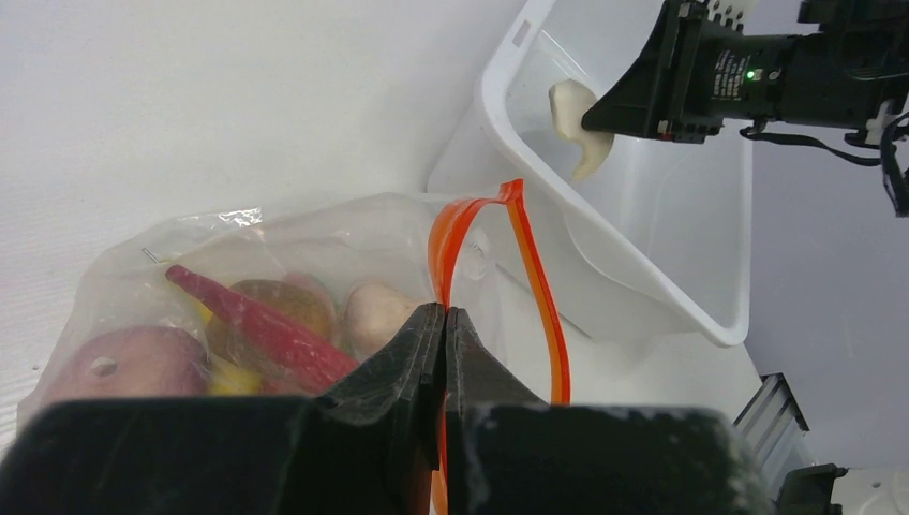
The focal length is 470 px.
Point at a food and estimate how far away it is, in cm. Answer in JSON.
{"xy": [140, 362], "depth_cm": 24.5}
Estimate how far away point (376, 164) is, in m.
0.417
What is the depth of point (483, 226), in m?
0.412
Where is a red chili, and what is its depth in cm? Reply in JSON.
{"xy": [295, 348], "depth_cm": 27.4}
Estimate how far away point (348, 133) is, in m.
0.411
